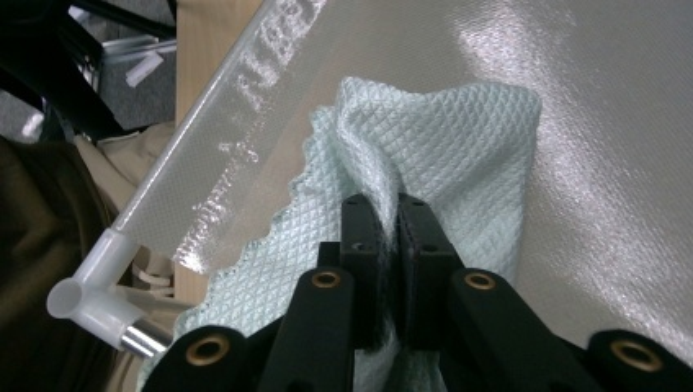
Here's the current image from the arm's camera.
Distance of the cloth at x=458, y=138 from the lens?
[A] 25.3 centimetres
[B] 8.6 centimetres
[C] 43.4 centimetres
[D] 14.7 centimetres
[D]
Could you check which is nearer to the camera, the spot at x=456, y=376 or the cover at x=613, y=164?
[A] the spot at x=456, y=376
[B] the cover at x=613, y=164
[A]
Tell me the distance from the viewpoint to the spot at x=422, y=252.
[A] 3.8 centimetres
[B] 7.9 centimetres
[B]
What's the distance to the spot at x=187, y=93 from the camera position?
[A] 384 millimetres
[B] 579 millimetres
[A]
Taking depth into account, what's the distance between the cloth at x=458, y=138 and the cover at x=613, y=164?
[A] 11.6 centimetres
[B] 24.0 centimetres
[B]
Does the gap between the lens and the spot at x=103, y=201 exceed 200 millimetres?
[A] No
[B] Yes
[B]
